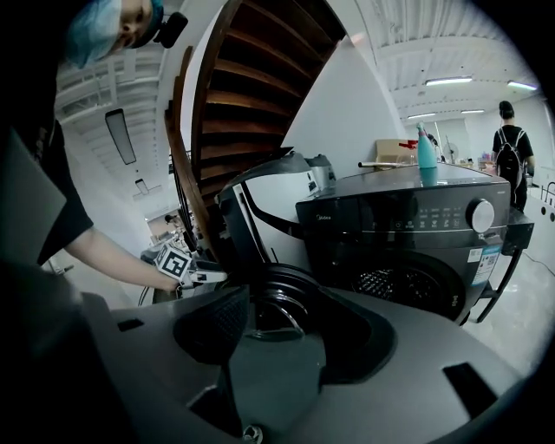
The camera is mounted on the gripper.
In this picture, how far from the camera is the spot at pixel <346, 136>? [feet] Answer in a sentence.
It's about 4.2ft away.
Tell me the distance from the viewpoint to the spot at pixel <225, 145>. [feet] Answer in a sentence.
I'd say 4.2ft.
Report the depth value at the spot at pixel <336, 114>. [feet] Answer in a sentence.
That's 4.0ft.
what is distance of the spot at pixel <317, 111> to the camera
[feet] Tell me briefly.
Estimated at 4.3ft.
